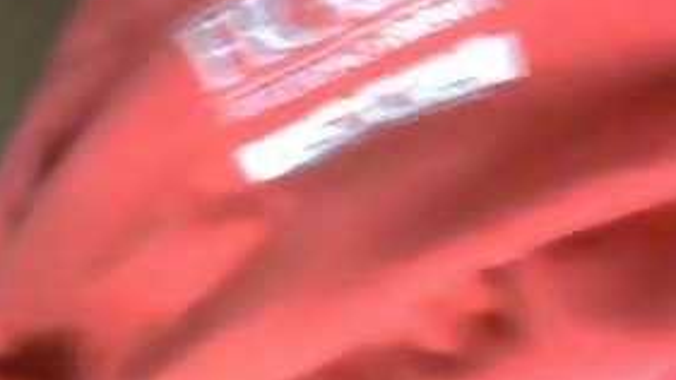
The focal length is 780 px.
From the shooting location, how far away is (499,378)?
0.233m

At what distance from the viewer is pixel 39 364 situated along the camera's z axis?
1.158 ft

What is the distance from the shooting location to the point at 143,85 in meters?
0.297

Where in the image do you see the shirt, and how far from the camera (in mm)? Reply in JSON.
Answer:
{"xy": [580, 164], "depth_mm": 224}

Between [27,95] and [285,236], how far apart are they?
0.533ft

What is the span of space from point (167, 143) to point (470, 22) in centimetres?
12.7

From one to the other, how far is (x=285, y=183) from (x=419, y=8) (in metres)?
0.079

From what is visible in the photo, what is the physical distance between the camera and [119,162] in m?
0.309

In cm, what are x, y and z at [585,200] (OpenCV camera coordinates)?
(6.7, 0.3, 22.2)

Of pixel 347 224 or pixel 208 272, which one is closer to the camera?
pixel 347 224

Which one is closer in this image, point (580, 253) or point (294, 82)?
point (580, 253)

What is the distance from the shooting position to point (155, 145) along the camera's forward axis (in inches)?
11.80

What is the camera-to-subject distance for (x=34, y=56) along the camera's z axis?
34.8cm

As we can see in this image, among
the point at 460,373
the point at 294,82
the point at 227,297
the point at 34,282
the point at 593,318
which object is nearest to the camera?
the point at 593,318

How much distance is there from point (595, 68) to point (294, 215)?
0.108 m

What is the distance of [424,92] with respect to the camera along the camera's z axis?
24.3cm

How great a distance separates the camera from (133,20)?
12.15 inches

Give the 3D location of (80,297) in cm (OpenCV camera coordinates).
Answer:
(-11.4, 4.7, 33.6)
